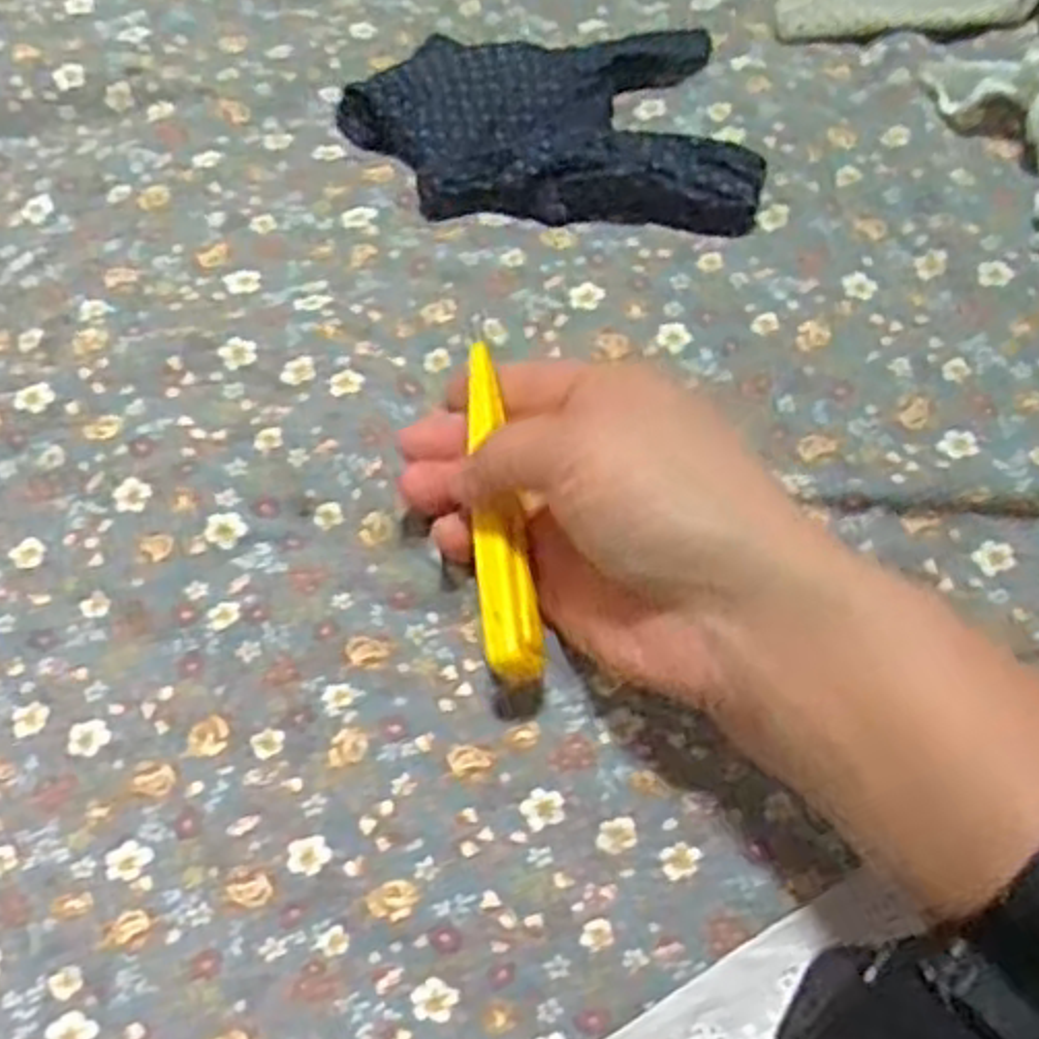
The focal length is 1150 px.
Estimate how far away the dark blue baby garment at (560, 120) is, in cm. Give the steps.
Edges: (356, 147), (744, 147)
Real span parallel to the image plane ≈ 14.8 cm
Span in pixels = 744 - 356 = 388 px
Distance = focal length · real span / span in pixels = 1150 · 14.8 / 388 = 43.9 cm
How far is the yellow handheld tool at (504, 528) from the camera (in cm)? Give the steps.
Edges: (476, 342), (519, 690)
Real span parallel to the image plane ≈ 10.3 cm
Span in pixels = √((519 - 476)² + (690 - 342)²) = 351 px
Distance = focal length · real span / span in pixels = 1150 · 10.3 / 351 = 33.7 cm
